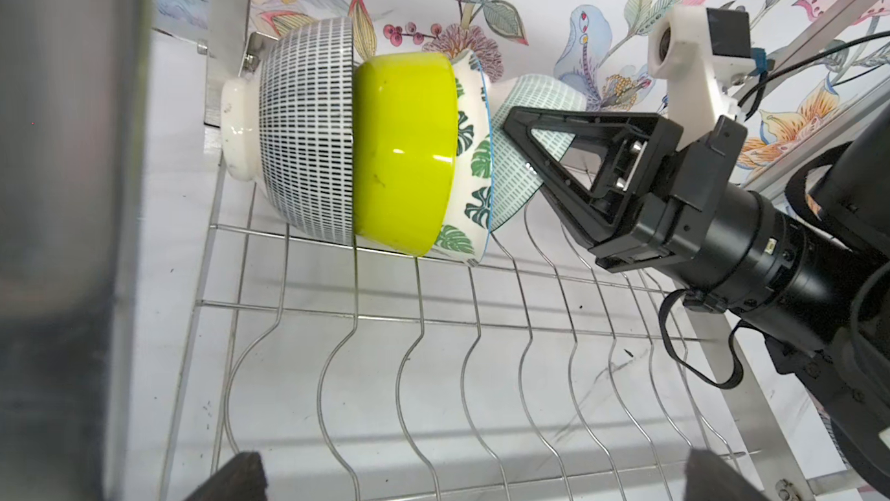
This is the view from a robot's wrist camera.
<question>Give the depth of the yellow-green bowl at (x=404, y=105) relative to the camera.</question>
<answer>8.3 inches.</answer>
